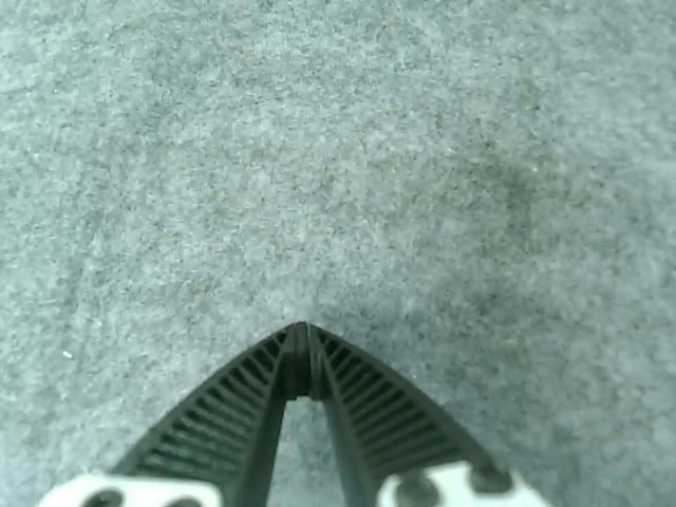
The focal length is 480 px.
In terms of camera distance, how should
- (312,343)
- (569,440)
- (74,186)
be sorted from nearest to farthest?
1. (312,343)
2. (569,440)
3. (74,186)

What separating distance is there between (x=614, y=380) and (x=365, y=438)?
97 mm

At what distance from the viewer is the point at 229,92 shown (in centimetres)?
17.5

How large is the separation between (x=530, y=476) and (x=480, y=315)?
0.156 ft

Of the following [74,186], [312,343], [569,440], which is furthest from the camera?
[74,186]

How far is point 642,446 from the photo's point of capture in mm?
138

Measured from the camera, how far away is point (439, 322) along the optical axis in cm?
15.0

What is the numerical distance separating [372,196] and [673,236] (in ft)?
0.323

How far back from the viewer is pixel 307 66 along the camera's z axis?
6.98 inches

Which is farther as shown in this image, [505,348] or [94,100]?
[94,100]

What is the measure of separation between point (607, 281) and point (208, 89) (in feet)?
0.497

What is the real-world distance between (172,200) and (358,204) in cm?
6.4

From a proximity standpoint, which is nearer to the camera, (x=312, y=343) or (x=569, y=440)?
(x=312, y=343)

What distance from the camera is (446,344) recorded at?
0.485ft

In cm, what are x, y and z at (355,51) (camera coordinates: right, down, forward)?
(0.7, -7.6, 17.9)

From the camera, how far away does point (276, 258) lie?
0.157 metres

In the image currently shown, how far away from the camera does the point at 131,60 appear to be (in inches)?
7.05

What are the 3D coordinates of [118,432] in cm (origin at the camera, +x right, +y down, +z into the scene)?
(-6.5, 5.3, 14.4)

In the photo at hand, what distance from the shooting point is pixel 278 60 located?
178mm

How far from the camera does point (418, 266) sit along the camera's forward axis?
155 millimetres

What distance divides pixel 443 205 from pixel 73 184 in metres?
0.127

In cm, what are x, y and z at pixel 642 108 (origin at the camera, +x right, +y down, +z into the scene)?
(10.8, -5.2, 16.9)
